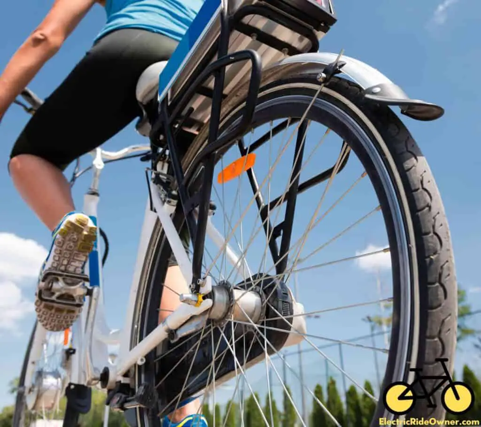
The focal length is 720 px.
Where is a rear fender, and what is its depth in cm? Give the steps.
Pixel: (358, 75)
Edges: (265, 67), (443, 109)
Apparent size = √((443 − 265)² + (109 − 67)²) = 183 px
True size ≈ 28.9 cm
Depth = focal length × true size / apparent size = 720 × 28.9 / 183 = 113.7 cm
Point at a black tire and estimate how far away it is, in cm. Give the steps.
Pixel: (415, 226)
Edges: (223, 115), (454, 320)
Apparent size = √((454 − 223)² + (320 − 115)²) = 309 px
True size ≈ 45.2 cm
Depth = focal length × true size / apparent size = 720 × 45.2 / 309 = 105.3 cm
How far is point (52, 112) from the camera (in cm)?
165.8
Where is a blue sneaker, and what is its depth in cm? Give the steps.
Pixel: (65, 272)
Edges: (51, 330), (79, 213)
Apparent size = √((79 − 51)² + (330 − 213)²) = 120 px
True size ≈ 28.8 cm
Depth = focal length × true size / apparent size = 720 × 28.8 / 120 = 172.8 cm
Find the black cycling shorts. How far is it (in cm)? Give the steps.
Pixel: (95, 99)
Edges: (44, 159), (151, 32)
Apparent size = √((151 − 44)² + (159 − 32)²) = 166 px
True size ≈ 37.4 cm
Depth = focal length × true size / apparent size = 720 × 37.4 / 166 = 162.2 cm
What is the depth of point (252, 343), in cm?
134.0
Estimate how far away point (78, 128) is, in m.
1.686
